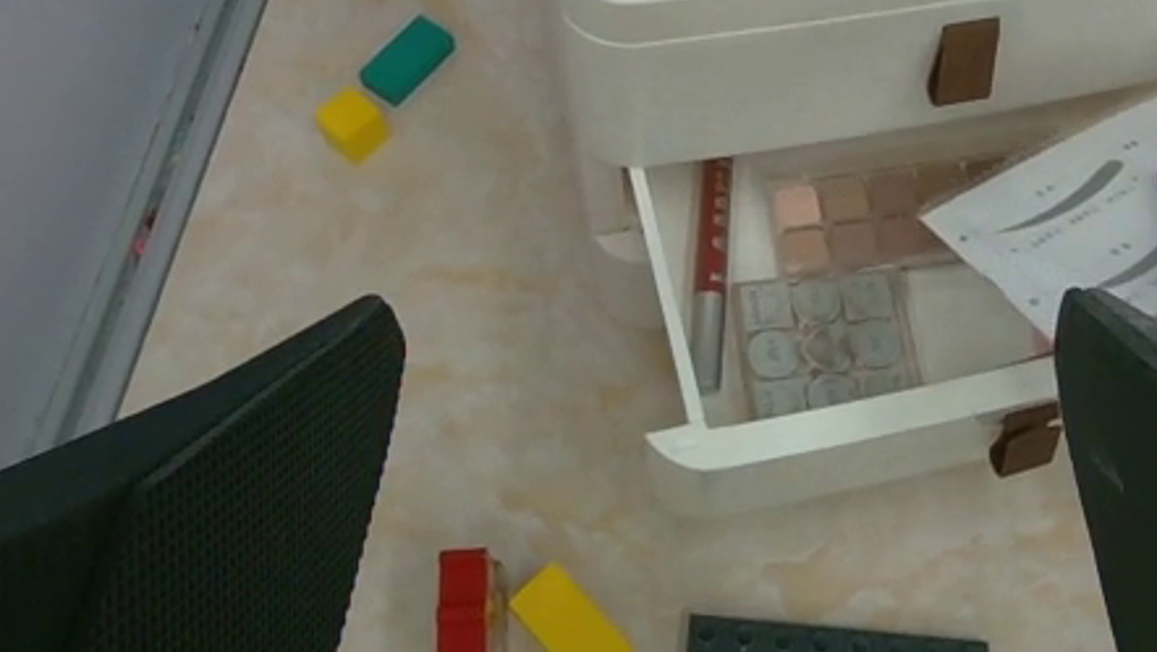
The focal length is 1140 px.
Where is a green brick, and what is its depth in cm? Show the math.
Position in the image: (412, 53)
Endpoints: (374, 93), (441, 27)
Span in pixels = sqrt((441 - 374)^2 + (93 - 27)^2) = 94 px
Real span ≈ 5.2 cm
Distance = focal length * real span / span in pixels = 1140 * 5.2 / 94 = 63.1 cm
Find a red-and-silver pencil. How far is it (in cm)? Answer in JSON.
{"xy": [713, 223], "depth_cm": 47.1}
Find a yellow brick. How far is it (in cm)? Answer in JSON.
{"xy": [551, 603], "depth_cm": 46.5}
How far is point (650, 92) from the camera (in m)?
0.381
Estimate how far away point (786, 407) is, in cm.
43.6
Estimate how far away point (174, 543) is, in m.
0.086
